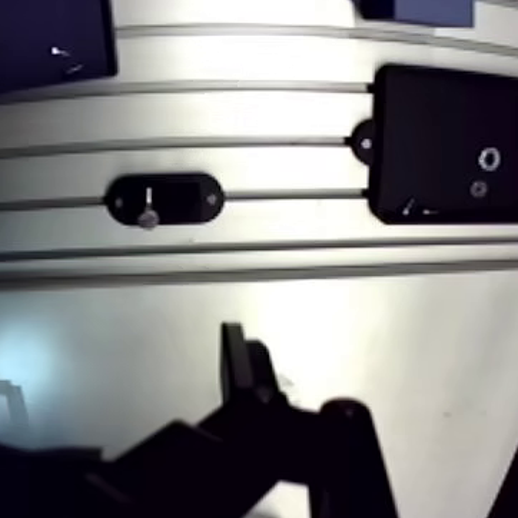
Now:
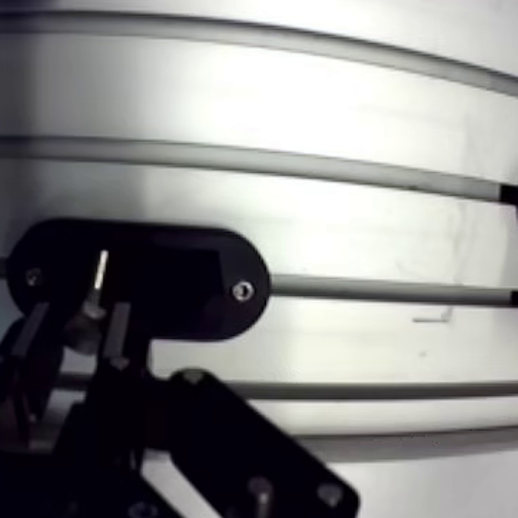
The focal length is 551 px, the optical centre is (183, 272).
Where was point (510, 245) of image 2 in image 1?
[352, 166]
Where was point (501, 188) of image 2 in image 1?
[343, 138]
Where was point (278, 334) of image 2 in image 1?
[232, 218]
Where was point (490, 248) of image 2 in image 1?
[338, 169]
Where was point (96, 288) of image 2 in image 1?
[148, 203]
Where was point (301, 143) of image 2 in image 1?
[232, 131]
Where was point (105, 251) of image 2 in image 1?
[149, 187]
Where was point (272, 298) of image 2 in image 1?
[226, 202]
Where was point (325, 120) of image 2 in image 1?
[242, 119]
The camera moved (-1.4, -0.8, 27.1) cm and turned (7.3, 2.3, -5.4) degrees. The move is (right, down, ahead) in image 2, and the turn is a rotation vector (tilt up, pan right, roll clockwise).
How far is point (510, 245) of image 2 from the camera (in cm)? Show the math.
Same point in image 1: (352, 166)
Lens distortion: too large to triangulate
Estimated depth: about 22.5 cm
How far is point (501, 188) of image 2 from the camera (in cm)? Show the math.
Same point in image 1: (343, 138)
Lens distortion: too large to triangulate
Estimated depth: about 22.3 cm
